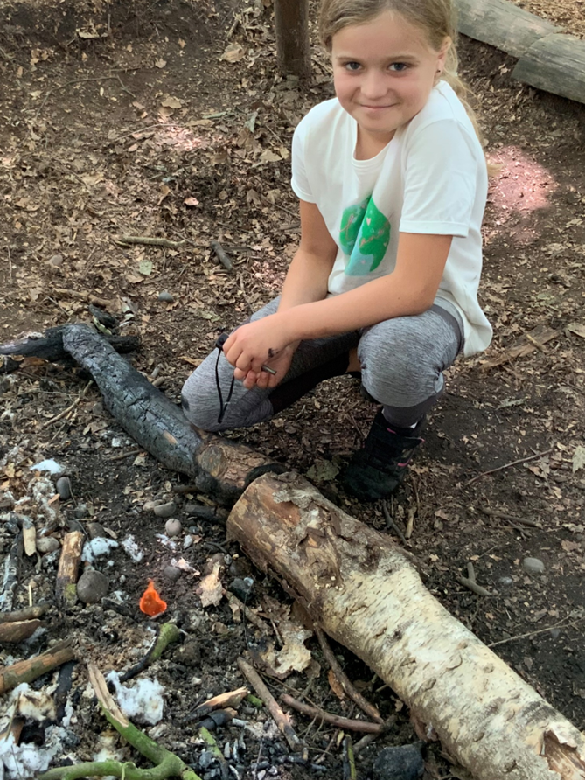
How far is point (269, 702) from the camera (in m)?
1.898
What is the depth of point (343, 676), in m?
1.951
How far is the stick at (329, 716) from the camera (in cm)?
188.7
